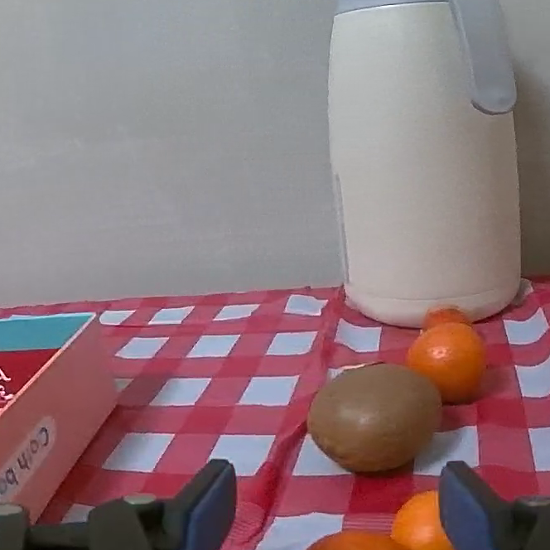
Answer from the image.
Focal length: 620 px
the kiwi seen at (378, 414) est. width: 5.3 cm.
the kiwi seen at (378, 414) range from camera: 25.9 cm.
